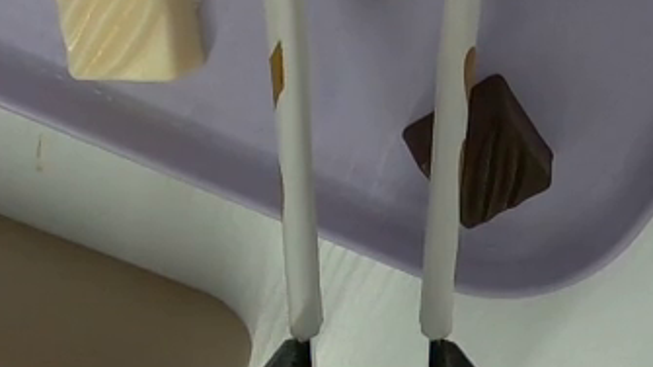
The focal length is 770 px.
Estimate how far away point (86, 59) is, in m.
0.160
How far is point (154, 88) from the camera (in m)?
0.179
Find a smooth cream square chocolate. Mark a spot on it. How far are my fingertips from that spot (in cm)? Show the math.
Where the fingertips would meet: pixel (368, 349), depth ≈ 14.9 cm
Smooth cream square chocolate: pixel (129, 6), depth ≈ 15.5 cm
Ahead = object depth − fingertip depth = 15.5 − 14.9 = 0.6 cm
Right of the fingertips ≈ -4.9 cm
Down from the fingertips ≈ -6.9 cm
Distance = √(ahead² + right² + down²) = √(0.6² + (-4.9)² + (-6.9)²) = 8.5 cm
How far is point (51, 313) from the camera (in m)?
0.186
